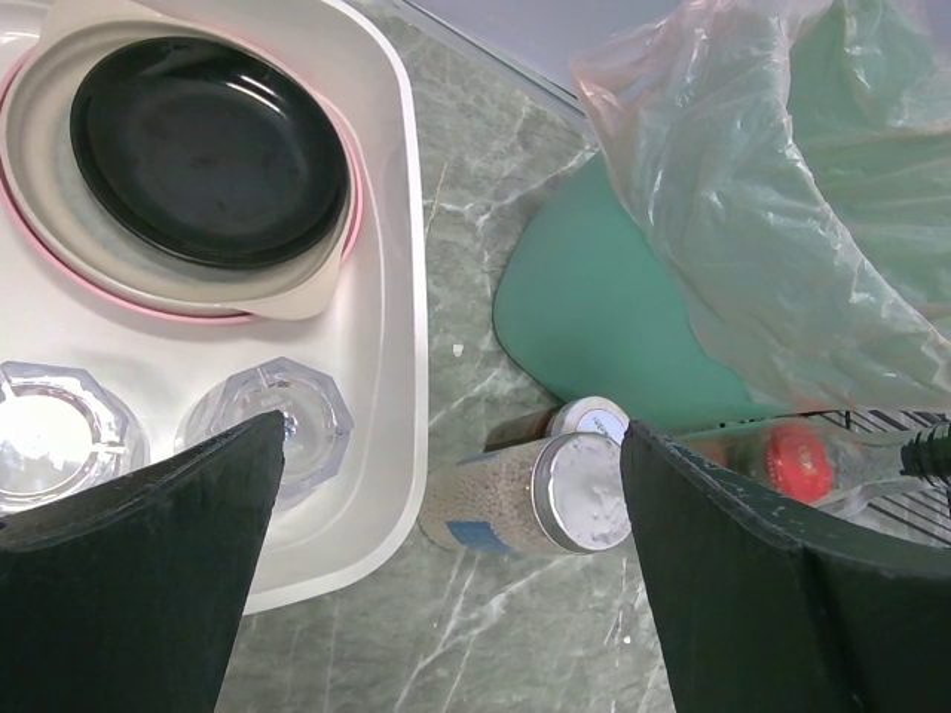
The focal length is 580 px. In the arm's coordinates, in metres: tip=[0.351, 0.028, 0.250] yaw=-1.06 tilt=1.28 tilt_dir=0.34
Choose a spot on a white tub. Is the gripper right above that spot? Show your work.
White tub: at (390, 297)
Where the gripper would land: (306, 491)
Gap right in the image ≈ 0.045 m
Gap up in the image ≈ 0.125 m
Image right, in the arm's axes = (cos(yaw), sin(yaw)) = (cos(-1.06), sin(-1.06)) = (0.489, -0.872)
Image up, in the arm's axes = (-sin(yaw), cos(yaw)) = (0.872, 0.489)
Move = gap right × image right + gap up × image up = 0.045 × (0.489, -0.872) + 0.125 × (0.872, 0.489) = (0.131, 0.022) m
Target = tip + move = (0.351, 0.028) + (0.131, 0.022) = (0.482, 0.050) m
Distance to move = √(0.131² + 0.022²) = 0.133 m
Lined up (within 0.02 m)? 0.133 ≥ 0.02, so no
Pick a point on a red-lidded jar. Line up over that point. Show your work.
Red-lidded jar: at (795, 458)
Where the gripper would land: (306, 491)
Gap right in the image ≈ 0.299 m
Gap up in the image ≈ 0.039 m
Image right, in the arm's axes = (cos(yaw), sin(yaw)) = (cos(-1.06), sin(-1.06)) = (0.489, -0.872)
Image up, in the arm's axes = (-sin(yaw), cos(yaw)) = (0.872, 0.489)
Move = gap right × image right + gap up × image up = 0.299 × (0.489, -0.872) + 0.039 × (0.872, 0.489) = (0.180, -0.242) m
Target = tip + move = (0.351, 0.028) + (0.180, -0.242) = (0.531, -0.214) m
Distance to move = √(0.180² + (-0.242)²) = 0.302 m
Already lined up (within 0.02 m)? 0.302 ≥ 0.02, so no
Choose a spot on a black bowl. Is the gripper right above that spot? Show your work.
Black bowl: at (208, 149)
Where the gripper would land: (306, 491)
Gap right in the image ≈ -0.071 m
Gap up in the image ≈ 0.203 m
Image right, in the arm's axes = (cos(yaw), sin(yaw)) = (cos(-1.06), sin(-1.06)) = (0.489, -0.872)
Image up, in the arm's axes = (-sin(yaw), cos(yaw)) = (0.872, 0.489)
Move = gap right × image right + gap up × image up = -0.071 × (0.489, -0.872) + 0.203 × (0.872, 0.489) = (0.142, 0.161) m
Target = tip + move = (0.351, 0.028) + (0.142, 0.161) = (0.493, 0.189) m
Distance to move = √(0.142² + 0.161²) = 0.215 m
Lined up (within 0.02 m)? 0.215 ≥ 0.02, so no
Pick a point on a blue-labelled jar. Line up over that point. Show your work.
Blue-labelled jar: at (513, 498)
Where the gripper would land: (306, 491)
Gap right in the image ≈ 0.093 m
Gap up in the image ≈ 0.001 m
Image right, in the arm's axes = (cos(yaw), sin(yaw)) = (cos(-1.06), sin(-1.06)) = (0.489, -0.872)
Image up, in the arm's axes = (-sin(yaw), cos(yaw)) = (0.872, 0.489)
Move = gap right × image right + gap up × image up = 0.093 × (0.489, -0.872) + 0.001 × (0.872, 0.489) = (0.046, -0.081) m
Target = tip + move = (0.351, 0.028) + (0.046, -0.081) = (0.397, -0.053) m
Distance to move = √(0.046² + (-0.081)²) = 0.093 m
Already lined up (within 0.02 m)? 0.093 ≥ 0.02, so no
